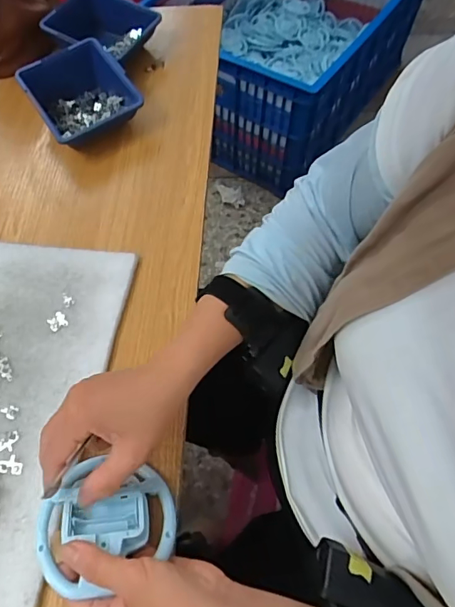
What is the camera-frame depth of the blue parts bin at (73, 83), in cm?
60.5
